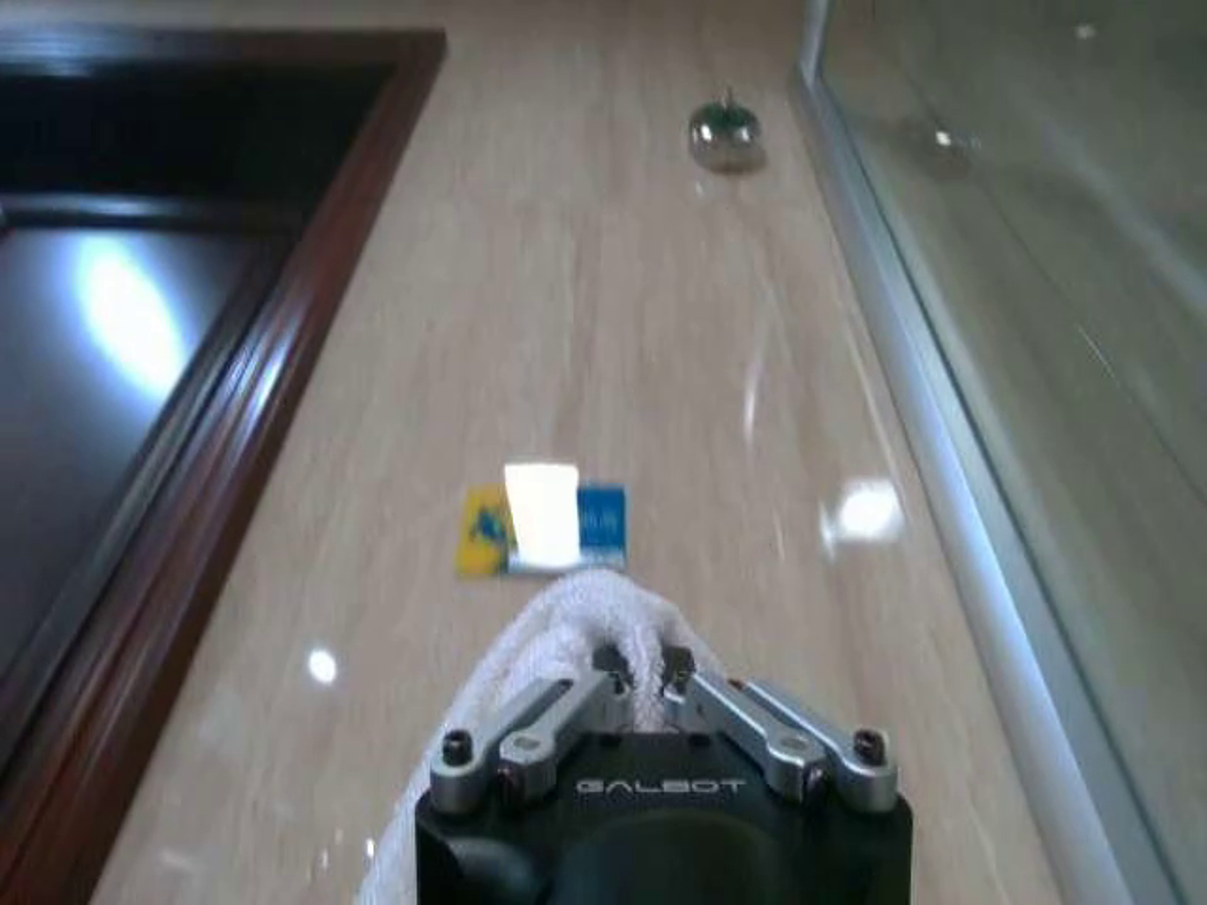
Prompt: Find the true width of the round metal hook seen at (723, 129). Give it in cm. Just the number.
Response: 8.9

